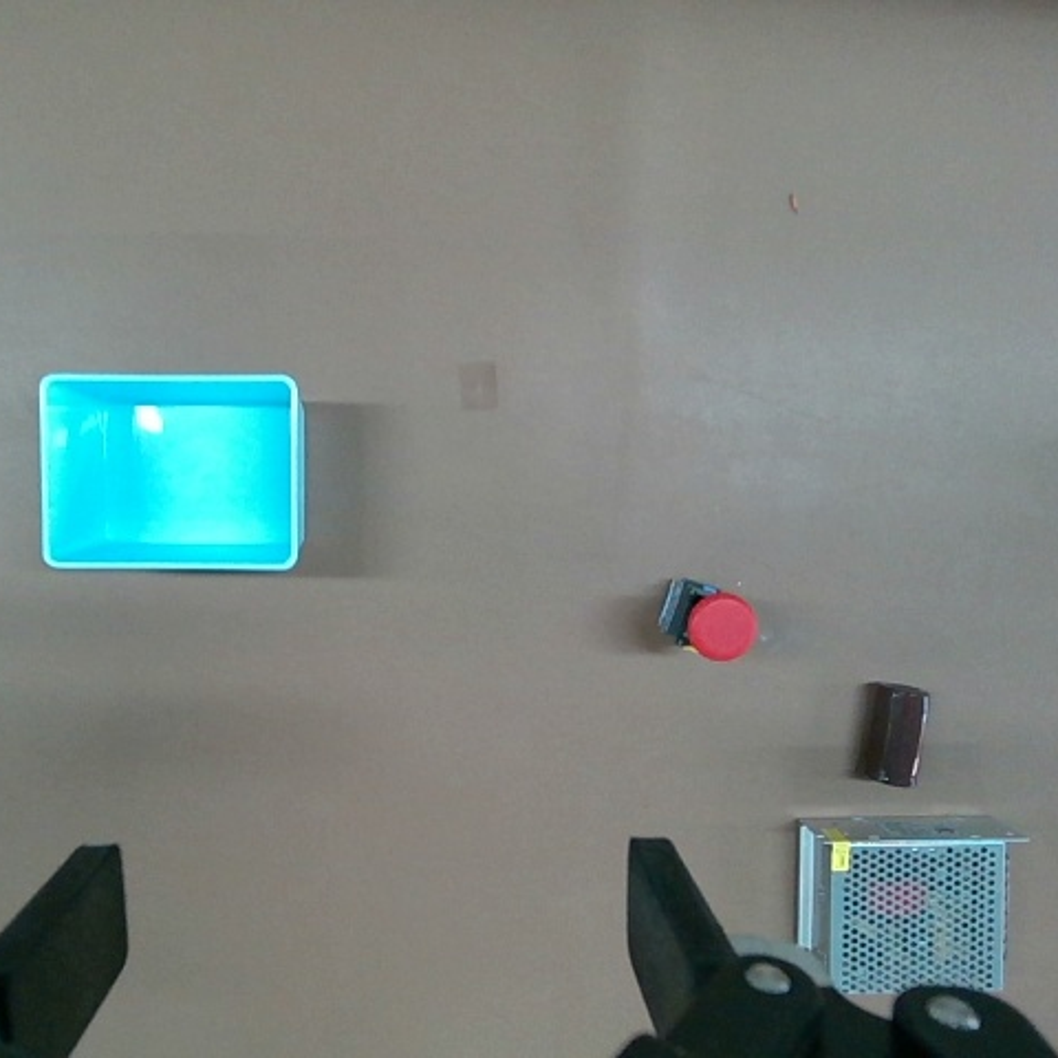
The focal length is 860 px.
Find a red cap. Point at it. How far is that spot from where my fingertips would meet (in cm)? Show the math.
Where the fingertips would meet: at (380, 861), depth ≈ 16.4 cm
Red cap: at (724, 627), depth ≈ 47.3 cm
Forward = object depth - fingertip depth = 47.3 - 16.4 = 30.9 cm
Right of the fingertips ≈ 17.1 cm
Down from the fingertips ≈ -1.3 cm
Distance = √(forward² + right² + down²) = √(30.9² + 17.1² + (-1.3)²) = 35.3 cm
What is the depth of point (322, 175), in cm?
53.2
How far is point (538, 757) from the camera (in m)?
0.56
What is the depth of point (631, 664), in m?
0.55
